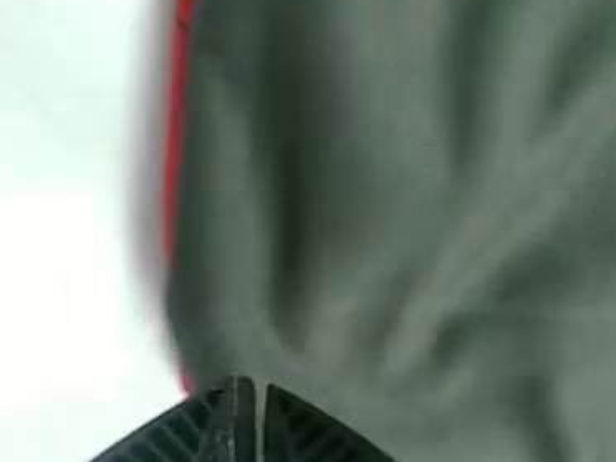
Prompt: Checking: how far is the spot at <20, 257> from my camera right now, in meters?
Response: 0.175

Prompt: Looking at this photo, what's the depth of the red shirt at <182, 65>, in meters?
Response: 0.162

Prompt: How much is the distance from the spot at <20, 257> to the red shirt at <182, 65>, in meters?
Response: 0.060

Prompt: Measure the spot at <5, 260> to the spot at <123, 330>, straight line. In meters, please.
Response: 0.032

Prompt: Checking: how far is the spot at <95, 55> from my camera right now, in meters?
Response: 0.166

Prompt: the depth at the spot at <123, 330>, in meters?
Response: 0.180

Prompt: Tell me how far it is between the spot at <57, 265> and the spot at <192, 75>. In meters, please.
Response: 0.057

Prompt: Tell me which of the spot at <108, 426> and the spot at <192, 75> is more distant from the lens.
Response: spot at <108, 426>

